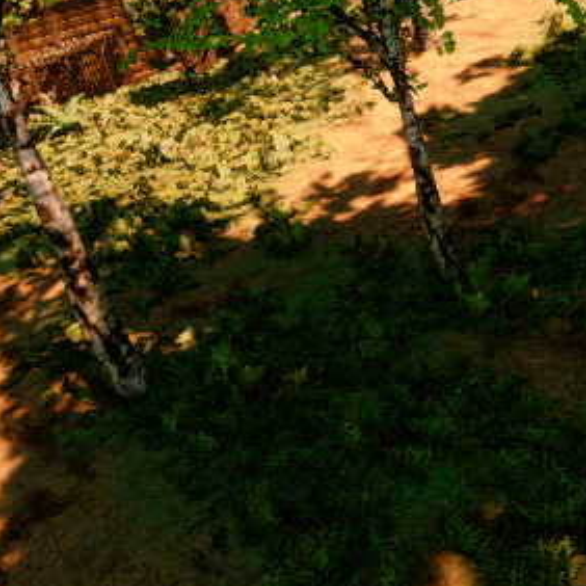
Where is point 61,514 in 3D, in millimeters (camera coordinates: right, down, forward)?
(-1751, 1617, 5373)

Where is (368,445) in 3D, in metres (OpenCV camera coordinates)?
(0.54, 1.05, 5.02)

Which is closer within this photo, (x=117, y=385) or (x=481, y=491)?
(x=481, y=491)

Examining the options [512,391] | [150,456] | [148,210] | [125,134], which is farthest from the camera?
[125,134]

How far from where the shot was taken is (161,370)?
6.58 m

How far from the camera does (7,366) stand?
7746mm

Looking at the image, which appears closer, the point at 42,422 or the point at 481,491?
the point at 481,491

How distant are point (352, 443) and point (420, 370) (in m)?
0.85

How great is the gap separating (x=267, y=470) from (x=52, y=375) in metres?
3.22

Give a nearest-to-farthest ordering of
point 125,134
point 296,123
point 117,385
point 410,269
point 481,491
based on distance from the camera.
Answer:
point 481,491 → point 117,385 → point 410,269 → point 296,123 → point 125,134

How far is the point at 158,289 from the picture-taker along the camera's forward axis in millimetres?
8380

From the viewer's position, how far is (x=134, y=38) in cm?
2399

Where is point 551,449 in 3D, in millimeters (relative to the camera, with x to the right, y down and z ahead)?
(1683, 980, 4550)

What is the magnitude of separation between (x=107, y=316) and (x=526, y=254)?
160 inches

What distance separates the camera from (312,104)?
13470mm

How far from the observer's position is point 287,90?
47.2 ft

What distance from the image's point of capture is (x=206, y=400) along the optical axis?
231 inches

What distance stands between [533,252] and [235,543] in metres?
3.76

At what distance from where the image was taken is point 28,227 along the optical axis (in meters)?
11.4

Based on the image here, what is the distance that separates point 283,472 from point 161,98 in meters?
14.1

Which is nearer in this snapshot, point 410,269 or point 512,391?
point 512,391

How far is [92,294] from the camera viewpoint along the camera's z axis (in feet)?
19.8

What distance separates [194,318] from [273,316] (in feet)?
3.84
